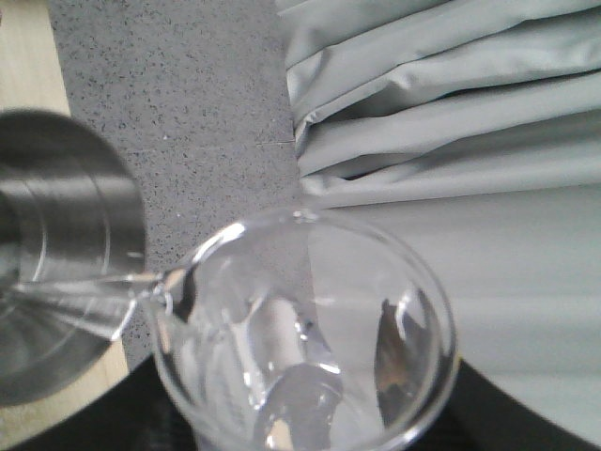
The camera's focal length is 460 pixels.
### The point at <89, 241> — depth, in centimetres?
15.2 centimetres

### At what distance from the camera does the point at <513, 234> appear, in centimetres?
51.6 centimetres

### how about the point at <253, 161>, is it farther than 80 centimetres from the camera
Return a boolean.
false

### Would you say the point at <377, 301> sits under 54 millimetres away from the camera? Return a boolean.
false

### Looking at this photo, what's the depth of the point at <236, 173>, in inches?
16.9 inches

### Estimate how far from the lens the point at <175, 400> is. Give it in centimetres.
7.9 centimetres

